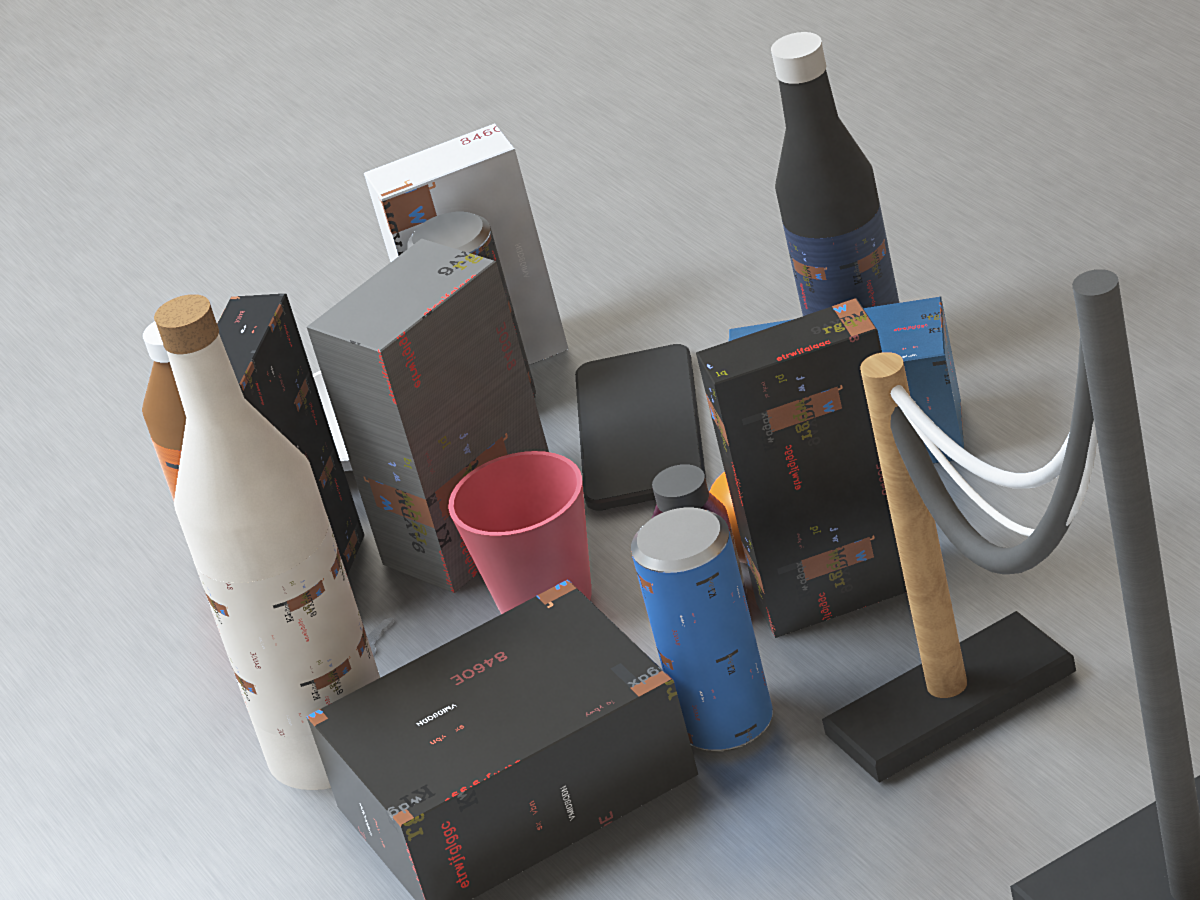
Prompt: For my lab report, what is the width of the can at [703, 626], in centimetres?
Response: 5

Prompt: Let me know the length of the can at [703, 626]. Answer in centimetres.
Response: 14

